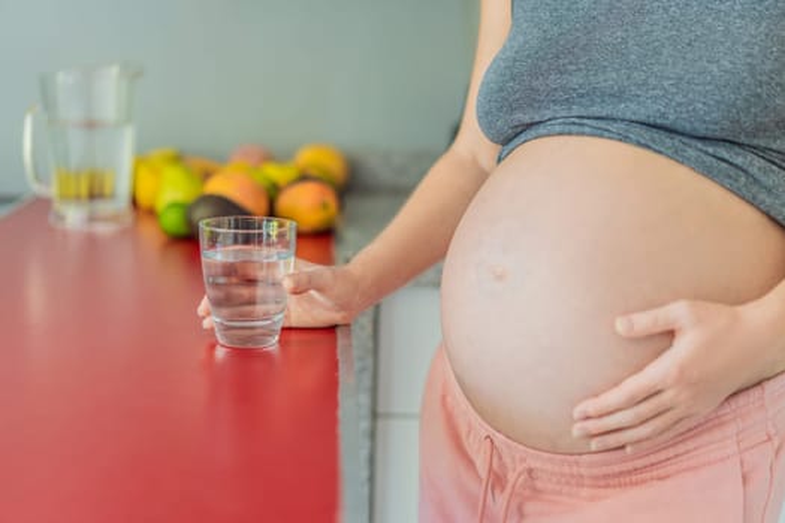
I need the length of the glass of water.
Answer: 0.4 ft
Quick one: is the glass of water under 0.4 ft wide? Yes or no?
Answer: yes
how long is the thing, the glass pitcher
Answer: 0.7 ft
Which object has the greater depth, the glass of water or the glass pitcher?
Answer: the glass pitcher
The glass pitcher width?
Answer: 0.5 ft
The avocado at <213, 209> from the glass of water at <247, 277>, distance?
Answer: 1.5 ft
